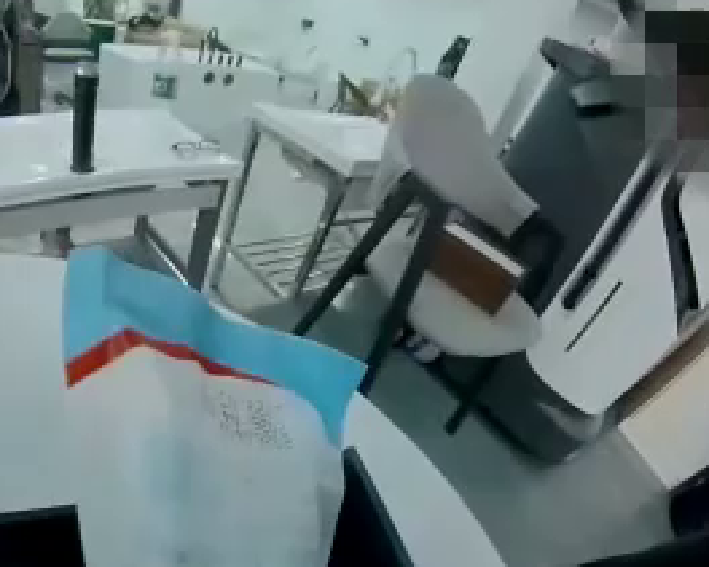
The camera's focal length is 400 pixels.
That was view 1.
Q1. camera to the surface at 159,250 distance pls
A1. The depth is 1.16 m.

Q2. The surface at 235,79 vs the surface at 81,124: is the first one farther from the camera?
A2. Yes.

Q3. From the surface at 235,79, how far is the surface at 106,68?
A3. They're about 1.18 m apart.

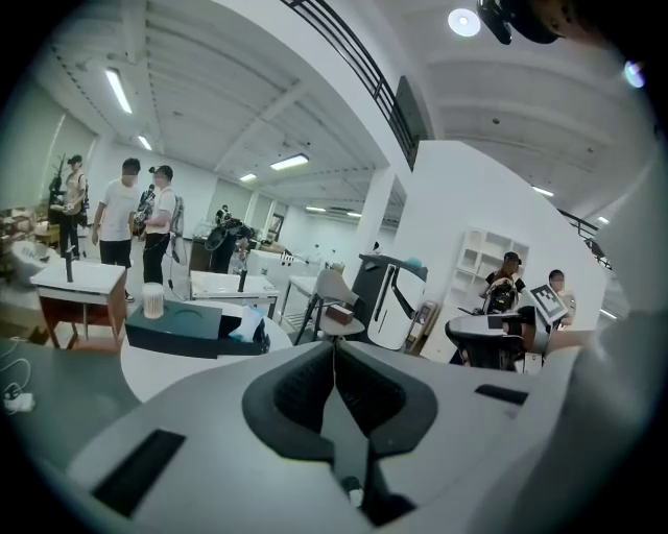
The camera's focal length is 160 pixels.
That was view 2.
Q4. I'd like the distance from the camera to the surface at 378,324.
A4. Roughly 1.54 m.

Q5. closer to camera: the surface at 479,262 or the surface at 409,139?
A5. Pretty sure it's the surface at 479,262.

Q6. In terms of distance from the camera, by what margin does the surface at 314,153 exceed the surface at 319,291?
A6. That's about 1.44 m.

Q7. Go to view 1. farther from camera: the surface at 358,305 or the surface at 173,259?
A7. The surface at 358,305 is the farther one.

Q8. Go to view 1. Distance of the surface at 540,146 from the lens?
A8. 1.23 m or so.

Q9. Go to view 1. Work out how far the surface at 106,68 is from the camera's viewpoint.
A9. Somewhere near 3.16 m.

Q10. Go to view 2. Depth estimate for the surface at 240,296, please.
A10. Estimated at 1.15 m.

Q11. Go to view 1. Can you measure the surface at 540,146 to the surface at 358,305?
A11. approx 0.95 m

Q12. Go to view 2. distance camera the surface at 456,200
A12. About 2.33 m from the camera.

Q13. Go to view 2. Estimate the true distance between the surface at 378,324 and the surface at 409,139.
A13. That's roughly 3.84 m.

